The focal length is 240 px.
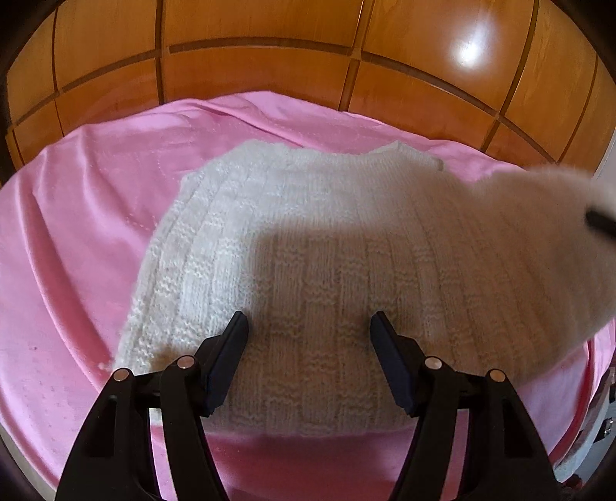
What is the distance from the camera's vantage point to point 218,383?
7.3 centimetres

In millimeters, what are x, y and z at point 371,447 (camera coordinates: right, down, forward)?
(34, 103, 94)

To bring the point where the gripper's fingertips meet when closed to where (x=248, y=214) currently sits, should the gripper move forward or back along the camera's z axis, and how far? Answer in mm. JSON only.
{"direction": "forward", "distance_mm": 31}

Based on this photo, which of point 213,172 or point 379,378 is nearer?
point 379,378

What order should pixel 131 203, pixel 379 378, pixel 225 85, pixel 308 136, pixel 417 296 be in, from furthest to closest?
pixel 225 85 → pixel 308 136 → pixel 131 203 → pixel 417 296 → pixel 379 378

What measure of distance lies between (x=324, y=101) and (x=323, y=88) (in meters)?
0.029

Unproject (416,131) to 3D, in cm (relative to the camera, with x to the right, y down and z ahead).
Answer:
(24.8, -28.8, 44.8)

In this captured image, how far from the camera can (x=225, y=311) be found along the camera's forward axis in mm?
120

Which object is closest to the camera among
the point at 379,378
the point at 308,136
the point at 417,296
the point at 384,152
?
the point at 379,378

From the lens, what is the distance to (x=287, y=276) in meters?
0.138

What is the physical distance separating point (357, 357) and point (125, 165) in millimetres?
312

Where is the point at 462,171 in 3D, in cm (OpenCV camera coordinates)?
(28.2, -15.7, 34.9)

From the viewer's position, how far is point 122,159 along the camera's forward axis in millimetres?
217

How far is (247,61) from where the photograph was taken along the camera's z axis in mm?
332

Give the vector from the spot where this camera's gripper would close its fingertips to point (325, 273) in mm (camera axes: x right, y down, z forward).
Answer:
(10, -25, 12)

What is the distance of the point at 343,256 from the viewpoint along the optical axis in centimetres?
15.0

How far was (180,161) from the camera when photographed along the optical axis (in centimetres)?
22.3

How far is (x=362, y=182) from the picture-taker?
20.0 centimetres

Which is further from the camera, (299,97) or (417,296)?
(299,97)

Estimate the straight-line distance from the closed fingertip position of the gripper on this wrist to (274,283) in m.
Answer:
0.028

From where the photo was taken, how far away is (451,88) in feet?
1.163

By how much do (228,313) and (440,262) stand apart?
143 mm

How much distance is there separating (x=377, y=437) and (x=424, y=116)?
0.568 m

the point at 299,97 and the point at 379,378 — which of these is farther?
the point at 299,97

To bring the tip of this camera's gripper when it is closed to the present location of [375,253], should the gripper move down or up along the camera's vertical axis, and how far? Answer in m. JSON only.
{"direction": "up", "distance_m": 0.037}

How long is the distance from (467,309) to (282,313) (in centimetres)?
12.2

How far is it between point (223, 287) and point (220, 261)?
1.8cm
